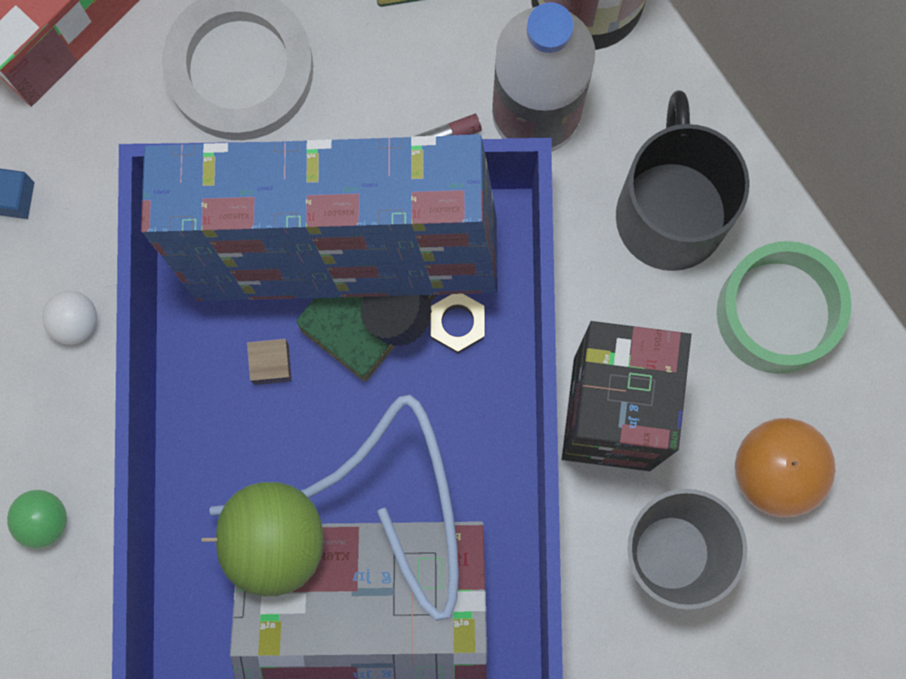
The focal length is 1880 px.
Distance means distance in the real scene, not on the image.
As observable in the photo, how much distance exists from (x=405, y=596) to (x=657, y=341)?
25.9 centimetres

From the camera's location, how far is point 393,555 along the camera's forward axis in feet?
4.37

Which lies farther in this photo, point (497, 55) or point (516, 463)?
point (516, 463)

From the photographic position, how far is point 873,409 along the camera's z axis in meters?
1.40

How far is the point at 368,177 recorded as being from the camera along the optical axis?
1180mm

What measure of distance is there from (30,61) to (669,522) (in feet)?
1.88

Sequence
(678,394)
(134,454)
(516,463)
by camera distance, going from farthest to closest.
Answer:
(516,463) > (134,454) > (678,394)

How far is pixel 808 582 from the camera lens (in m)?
1.38

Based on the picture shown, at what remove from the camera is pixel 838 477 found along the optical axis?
1389 mm

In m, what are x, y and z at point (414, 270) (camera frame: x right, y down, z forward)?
(-0.026, -0.047, 1.269)

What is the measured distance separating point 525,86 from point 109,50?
0.36 metres

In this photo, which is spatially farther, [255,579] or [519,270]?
[519,270]

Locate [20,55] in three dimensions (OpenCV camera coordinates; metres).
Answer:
(-0.308, -0.203, 1.342)

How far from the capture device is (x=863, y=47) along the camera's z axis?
180.7cm

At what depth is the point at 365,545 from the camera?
52.59 inches

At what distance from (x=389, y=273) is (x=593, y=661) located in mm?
329

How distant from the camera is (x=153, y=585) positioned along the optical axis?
54.01 inches
